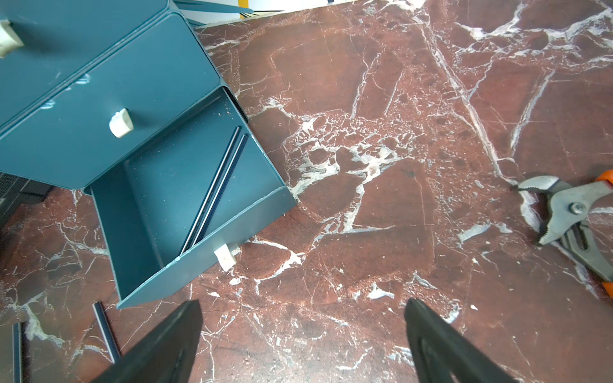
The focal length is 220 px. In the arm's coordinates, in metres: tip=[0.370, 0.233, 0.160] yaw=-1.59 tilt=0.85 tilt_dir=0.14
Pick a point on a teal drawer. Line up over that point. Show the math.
Teal drawer: pixel (60, 148)
Where the gripper would land: (325, 293)
Offset right in the image ≈ -0.217 m
Offset up in the image ≈ 0.109 m
Image right, in the arm's axes = (cos(yaw), sin(yaw)) = (cos(-1.59), sin(-1.59)) = (-0.019, -1.000)
Image up, in the arm's axes = (-sin(yaw), cos(yaw)) = (1.000, -0.019)
Move = offset right × image right + offset up × image up = -0.217 × (-0.019, -1.000) + 0.109 × (1.000, -0.019) = (0.113, 0.215) m
New position = tip + move = (0.370, 0.233) + (0.113, 0.215) = (0.483, 0.448) m
Distance to move = √(0.113² + 0.215²) = 0.243 m
Lined up before moving (within 0.02 m)? 0.243 ≥ 0.02, so no
